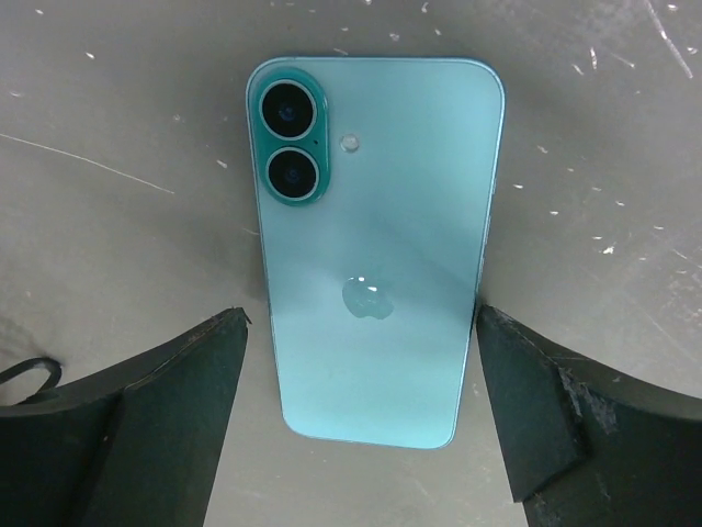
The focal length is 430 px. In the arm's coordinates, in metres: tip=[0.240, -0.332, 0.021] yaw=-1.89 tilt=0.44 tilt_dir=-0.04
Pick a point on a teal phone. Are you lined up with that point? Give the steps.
Teal phone: at (374, 150)
Going straight down, the gripper lands at: (359, 317)
Gap right in the image ≈ 0.005 m
Gap up in the image ≈ 0.058 m
Image right, in the arm's axes = (cos(yaw), sin(yaw)) = (cos(-1.89), sin(-1.89)) = (-0.314, -0.949)
Image up, in the arm's axes = (-sin(yaw), cos(yaw)) = (0.949, -0.314)
Move = gap right × image right + gap up × image up = 0.005 × (-0.314, -0.949) + 0.058 × (0.949, -0.314) = (0.053, -0.023) m
Goal = tip + move = (0.240, -0.332) + (0.053, -0.023) = (0.293, -0.355) m
Length of the move = √(0.053² + (-0.023)²) = 0.058 m
Lined up (within 0.02 m)? 0.058 ≥ 0.02, so no
